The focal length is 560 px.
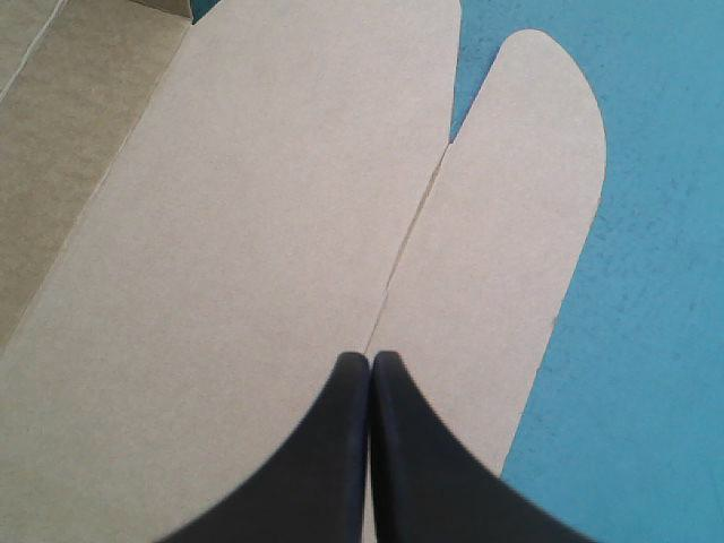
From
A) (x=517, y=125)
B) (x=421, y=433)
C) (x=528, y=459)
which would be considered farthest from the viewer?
(x=517, y=125)

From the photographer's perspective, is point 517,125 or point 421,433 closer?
point 421,433

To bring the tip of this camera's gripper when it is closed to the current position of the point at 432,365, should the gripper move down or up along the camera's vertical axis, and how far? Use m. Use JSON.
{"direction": "down", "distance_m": 0.039}

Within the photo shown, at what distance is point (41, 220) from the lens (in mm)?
340

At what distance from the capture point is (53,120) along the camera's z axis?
35.6cm

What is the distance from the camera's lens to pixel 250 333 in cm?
32.9

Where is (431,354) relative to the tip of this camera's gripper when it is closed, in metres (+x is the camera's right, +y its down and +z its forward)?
(0.040, 0.033, 0.208)

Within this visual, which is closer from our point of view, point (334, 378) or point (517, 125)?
point (334, 378)

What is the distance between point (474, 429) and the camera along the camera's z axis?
1.054 feet

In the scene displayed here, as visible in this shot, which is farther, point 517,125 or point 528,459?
point 517,125

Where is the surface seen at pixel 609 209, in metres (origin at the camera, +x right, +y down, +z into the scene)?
(0.156, -0.022, 0.354)

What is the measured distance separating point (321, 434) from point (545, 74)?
1.139ft

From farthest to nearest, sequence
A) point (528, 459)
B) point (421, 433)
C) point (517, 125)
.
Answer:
point (517, 125), point (528, 459), point (421, 433)

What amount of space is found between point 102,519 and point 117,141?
218 millimetres

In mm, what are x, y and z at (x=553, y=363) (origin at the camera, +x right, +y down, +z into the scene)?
(114, 70, 331)

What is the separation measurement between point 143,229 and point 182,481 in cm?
14.7

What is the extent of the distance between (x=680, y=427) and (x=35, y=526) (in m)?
0.361

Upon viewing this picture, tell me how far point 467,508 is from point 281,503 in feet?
0.072

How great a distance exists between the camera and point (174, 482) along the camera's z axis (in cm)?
30.8

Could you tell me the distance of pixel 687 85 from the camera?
37.5cm

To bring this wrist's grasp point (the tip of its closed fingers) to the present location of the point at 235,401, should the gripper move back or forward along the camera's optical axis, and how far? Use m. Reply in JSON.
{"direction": "forward", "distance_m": 0.197}

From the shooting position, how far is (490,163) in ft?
1.179

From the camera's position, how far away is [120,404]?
1.039 ft

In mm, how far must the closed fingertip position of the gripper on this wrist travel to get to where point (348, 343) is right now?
209

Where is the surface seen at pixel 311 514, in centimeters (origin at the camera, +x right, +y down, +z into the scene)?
(-0.6, 3.1, 6.5)

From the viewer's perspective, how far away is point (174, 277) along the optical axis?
33.5 centimetres
